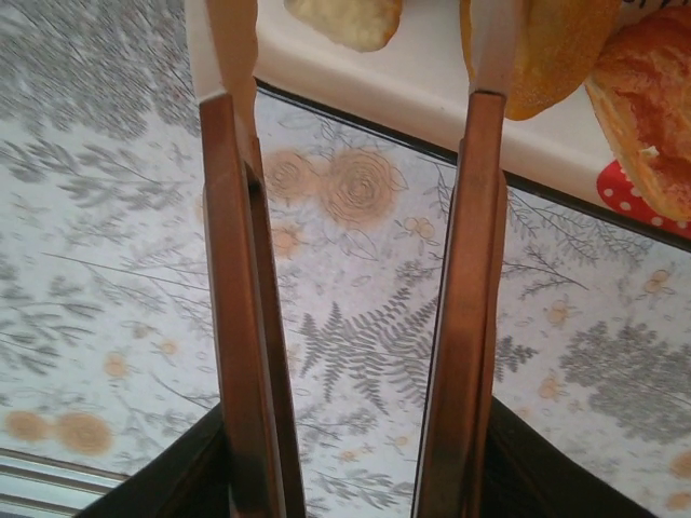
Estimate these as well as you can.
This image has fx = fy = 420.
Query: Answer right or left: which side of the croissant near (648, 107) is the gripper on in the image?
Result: Left.
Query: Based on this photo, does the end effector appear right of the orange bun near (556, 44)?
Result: No.
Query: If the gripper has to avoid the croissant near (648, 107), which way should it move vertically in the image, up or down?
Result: Down.
